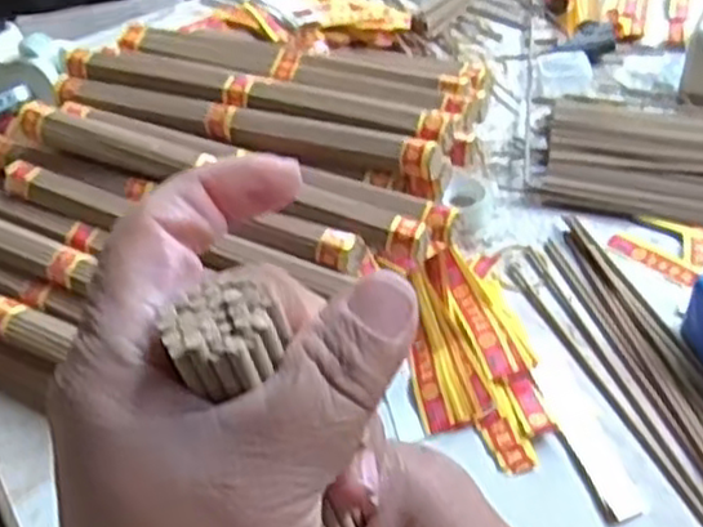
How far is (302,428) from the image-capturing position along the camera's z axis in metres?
0.17

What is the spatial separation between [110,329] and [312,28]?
669 millimetres

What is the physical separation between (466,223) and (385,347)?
19.51 inches

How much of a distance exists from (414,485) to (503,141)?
1.766 ft

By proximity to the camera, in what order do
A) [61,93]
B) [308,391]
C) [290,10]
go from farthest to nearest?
[290,10], [61,93], [308,391]

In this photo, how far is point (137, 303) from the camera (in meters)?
0.18

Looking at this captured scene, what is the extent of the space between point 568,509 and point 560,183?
10.65 inches

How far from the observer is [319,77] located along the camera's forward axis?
2.320 feet

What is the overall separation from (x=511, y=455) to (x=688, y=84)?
1.310ft

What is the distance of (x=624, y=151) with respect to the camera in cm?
69.0

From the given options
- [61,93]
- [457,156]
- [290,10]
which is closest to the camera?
[457,156]

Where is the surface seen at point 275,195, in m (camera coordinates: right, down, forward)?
(-0.018, -0.016, 0.207)

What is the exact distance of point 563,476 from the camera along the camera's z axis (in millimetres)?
510

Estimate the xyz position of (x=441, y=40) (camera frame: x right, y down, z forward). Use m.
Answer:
(0.087, -0.214, 0.848)

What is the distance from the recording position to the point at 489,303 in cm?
58.4

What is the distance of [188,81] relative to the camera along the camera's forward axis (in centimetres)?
69.6

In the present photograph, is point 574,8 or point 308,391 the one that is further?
point 574,8

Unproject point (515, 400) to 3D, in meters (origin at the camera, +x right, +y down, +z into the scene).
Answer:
(0.101, 0.084, 0.538)

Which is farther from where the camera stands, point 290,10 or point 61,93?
point 290,10

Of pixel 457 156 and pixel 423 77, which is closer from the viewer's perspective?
pixel 457 156

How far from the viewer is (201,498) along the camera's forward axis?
0.17 meters

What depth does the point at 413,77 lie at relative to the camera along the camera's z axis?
711 mm

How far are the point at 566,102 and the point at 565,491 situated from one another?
38.0 centimetres
